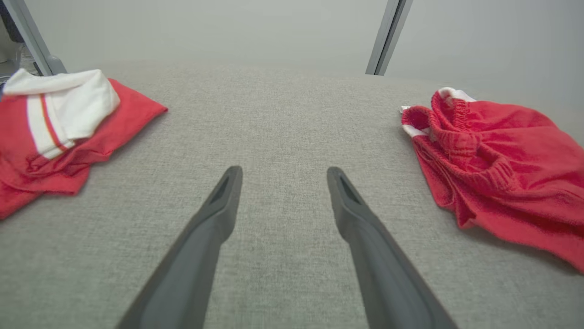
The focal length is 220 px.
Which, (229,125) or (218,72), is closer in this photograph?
(229,125)

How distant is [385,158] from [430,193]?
0.047 metres

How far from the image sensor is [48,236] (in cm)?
13.5

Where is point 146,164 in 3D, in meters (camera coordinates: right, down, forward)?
(-0.119, 0.005, 0.182)

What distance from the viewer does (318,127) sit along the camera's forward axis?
234 millimetres

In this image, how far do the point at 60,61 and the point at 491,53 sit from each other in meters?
1.314

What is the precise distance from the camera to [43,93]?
0.576 ft

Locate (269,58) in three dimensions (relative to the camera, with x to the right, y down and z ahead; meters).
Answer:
(-0.062, -0.289, 0.646)

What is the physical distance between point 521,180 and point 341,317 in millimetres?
162

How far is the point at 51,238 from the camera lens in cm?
13.4

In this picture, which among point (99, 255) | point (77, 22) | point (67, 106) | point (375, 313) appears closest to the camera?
point (375, 313)

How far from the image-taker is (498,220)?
5.94 inches

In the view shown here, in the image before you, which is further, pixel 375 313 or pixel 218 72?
pixel 218 72

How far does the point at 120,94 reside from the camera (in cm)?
20.6

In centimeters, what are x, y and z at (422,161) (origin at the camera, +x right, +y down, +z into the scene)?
(12.1, 0.3, 20.4)

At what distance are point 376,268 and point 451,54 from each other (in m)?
0.806

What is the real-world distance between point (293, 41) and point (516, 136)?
556 mm

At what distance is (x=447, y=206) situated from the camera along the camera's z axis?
16.9 cm

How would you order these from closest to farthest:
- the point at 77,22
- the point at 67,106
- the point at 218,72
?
the point at 67,106, the point at 218,72, the point at 77,22

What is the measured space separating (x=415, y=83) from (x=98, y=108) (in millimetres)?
395

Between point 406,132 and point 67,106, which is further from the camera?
point 406,132

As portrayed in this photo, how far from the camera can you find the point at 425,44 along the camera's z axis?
0.626 metres

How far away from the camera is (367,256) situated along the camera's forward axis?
67 mm
